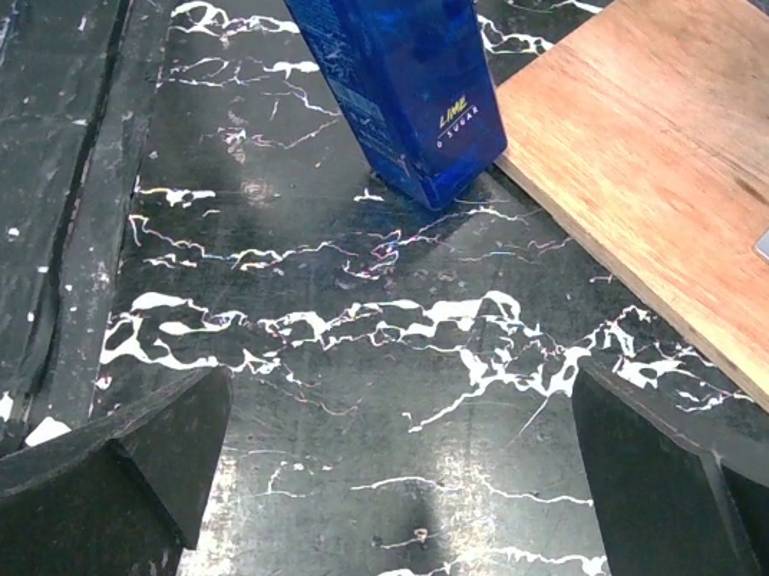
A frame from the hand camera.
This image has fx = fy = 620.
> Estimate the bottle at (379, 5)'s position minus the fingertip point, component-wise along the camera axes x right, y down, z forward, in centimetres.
(-0.9, -13.4, 9.2)
